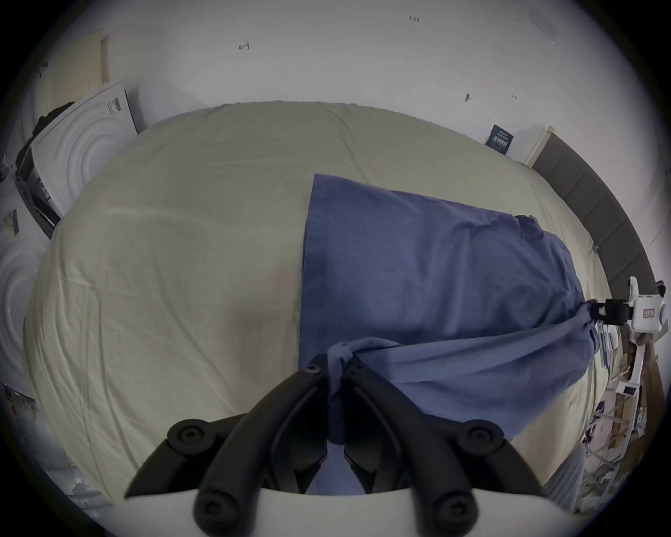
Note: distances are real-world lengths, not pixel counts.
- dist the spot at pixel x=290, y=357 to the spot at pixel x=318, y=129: 15.8 in
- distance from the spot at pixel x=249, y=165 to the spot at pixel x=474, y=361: 13.7 in
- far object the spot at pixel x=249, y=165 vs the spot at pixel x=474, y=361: the spot at pixel x=249, y=165
